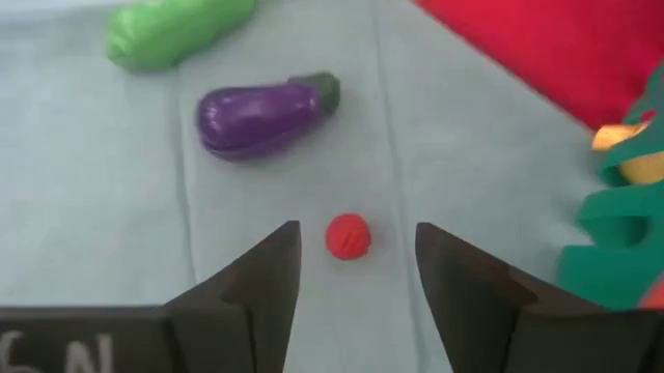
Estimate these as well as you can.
Question: Pushing the green cucumber from its right side in the image, would it travel toward the edge or the middle of the photo?
Answer: the edge

Question: Trimming one side off the image so that the green cucumber is cut out, which side goes, the left or right?
Answer: left

Question: Suppose the image is a map with north at the bottom. Is the purple eggplant north of the green cucumber?
Answer: yes

